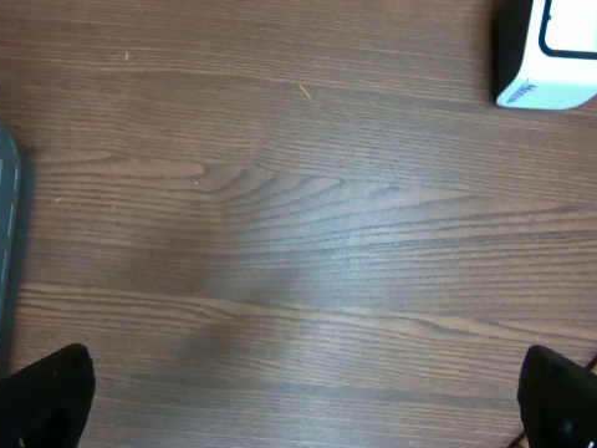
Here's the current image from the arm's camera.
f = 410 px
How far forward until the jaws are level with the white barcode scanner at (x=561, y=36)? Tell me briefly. The axial distance from the jaws to the white barcode scanner at (x=561, y=36) is 0.312 meters.
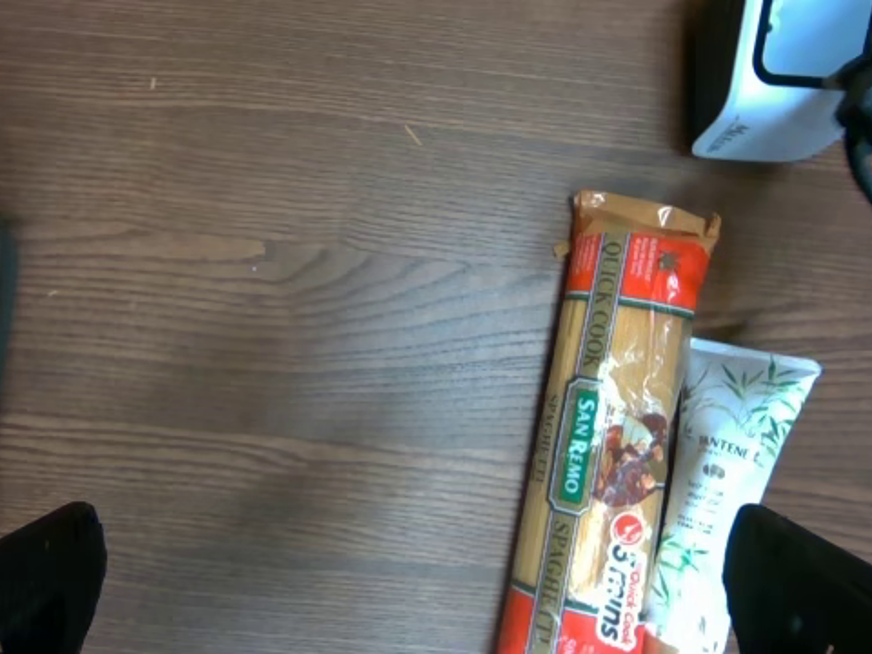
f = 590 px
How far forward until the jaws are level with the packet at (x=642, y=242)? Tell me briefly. The axial distance from the jaws to the packet at (x=642, y=242) is 0.278 meters.
